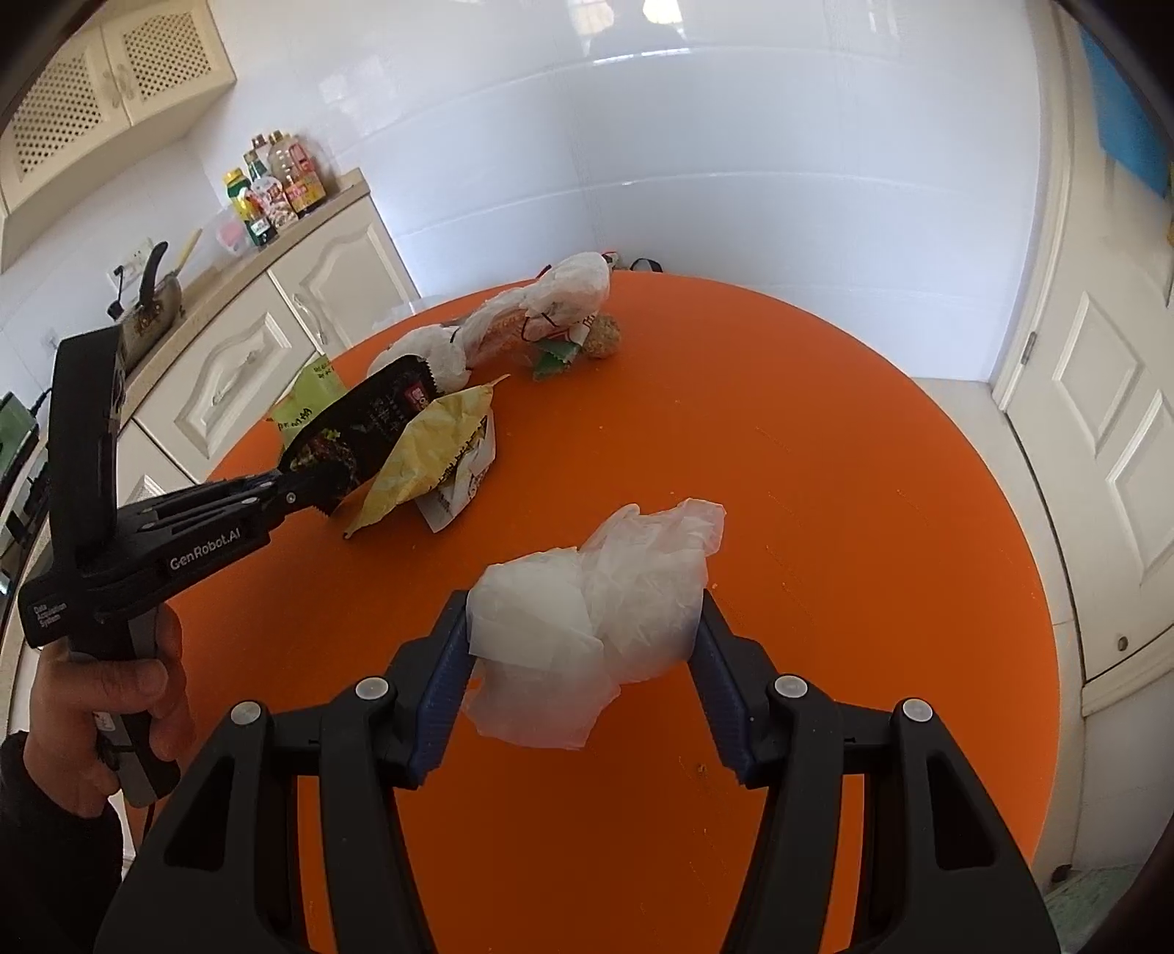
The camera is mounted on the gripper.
From the image, the width of the white plastic bag at (646, 577) is estimated at 2.9 cm.
The scene depth at the white plastic bag at (646, 577) is 10.4 cm.
